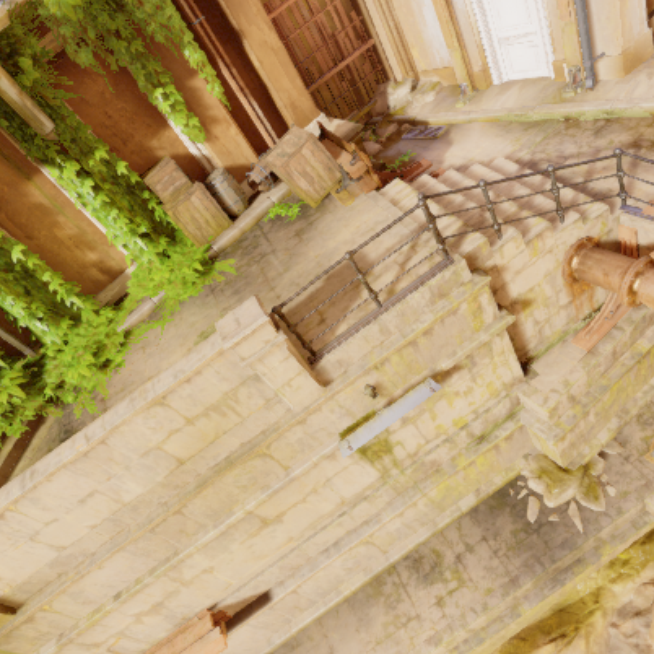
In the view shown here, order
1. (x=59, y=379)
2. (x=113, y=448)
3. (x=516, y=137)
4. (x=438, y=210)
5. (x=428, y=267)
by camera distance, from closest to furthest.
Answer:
(x=113, y=448), (x=428, y=267), (x=438, y=210), (x=59, y=379), (x=516, y=137)

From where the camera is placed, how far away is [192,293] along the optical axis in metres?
9.79

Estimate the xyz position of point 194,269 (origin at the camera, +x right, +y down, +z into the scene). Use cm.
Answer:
(-247, -104, 1010)

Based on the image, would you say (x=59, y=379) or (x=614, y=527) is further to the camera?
(x=59, y=379)

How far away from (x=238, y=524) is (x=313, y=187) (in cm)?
581

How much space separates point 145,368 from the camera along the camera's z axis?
8.91 m

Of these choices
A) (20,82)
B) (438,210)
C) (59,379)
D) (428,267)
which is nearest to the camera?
(428,267)

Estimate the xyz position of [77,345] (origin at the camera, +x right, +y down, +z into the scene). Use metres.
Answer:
(-4.61, 0.39, 9.99)

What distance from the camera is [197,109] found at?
9.97 metres

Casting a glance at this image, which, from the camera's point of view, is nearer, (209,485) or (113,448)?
(113,448)

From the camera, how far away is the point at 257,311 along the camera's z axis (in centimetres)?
612

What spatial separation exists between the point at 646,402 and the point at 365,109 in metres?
9.24

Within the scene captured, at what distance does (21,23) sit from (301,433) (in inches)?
287

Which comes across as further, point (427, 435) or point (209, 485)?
point (427, 435)

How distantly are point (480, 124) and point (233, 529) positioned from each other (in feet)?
30.4

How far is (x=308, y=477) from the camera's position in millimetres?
7726

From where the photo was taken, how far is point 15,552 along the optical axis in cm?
666

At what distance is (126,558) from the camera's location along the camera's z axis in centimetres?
725

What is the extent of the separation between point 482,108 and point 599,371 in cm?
623

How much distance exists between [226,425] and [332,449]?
1583mm

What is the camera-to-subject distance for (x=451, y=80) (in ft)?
41.0

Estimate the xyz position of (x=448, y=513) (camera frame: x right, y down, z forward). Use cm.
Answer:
(222, 342, 915)

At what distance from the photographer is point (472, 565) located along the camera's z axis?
852 centimetres
